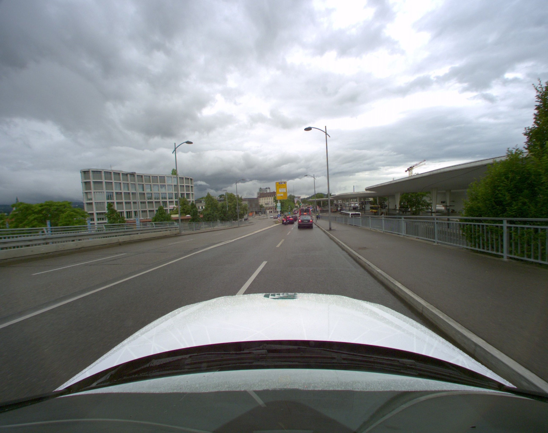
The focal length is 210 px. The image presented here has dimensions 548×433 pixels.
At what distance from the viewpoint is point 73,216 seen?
4670 cm

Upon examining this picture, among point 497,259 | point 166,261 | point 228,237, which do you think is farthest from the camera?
point 228,237

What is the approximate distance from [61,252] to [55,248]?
0.99 ft

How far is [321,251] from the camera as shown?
8.36m

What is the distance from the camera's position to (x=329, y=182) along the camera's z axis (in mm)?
17113

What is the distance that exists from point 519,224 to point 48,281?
36.0ft

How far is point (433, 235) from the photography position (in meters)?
7.49

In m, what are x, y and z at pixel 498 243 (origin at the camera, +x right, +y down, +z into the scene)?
(5.41, 0.69, 5.02)

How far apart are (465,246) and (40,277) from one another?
1186cm

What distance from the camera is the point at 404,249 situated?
6.90m

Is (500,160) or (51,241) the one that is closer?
(500,160)

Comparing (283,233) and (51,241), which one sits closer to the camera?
(51,241)

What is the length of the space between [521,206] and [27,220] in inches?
2665

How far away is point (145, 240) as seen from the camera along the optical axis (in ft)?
47.5

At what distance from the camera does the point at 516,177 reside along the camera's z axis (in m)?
4.72

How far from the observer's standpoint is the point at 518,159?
4.75 metres

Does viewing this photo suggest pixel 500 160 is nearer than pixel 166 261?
Yes

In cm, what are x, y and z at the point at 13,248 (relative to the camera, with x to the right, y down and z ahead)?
(-1241, 156, 962)

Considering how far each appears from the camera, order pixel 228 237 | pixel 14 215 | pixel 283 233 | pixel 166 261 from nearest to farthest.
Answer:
pixel 166 261 → pixel 228 237 → pixel 283 233 → pixel 14 215

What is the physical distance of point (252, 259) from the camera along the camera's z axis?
701cm

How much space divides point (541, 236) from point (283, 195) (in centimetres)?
3961

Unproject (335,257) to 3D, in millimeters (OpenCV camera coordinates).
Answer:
(2033, 1457, 7201)

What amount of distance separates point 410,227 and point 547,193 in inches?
206
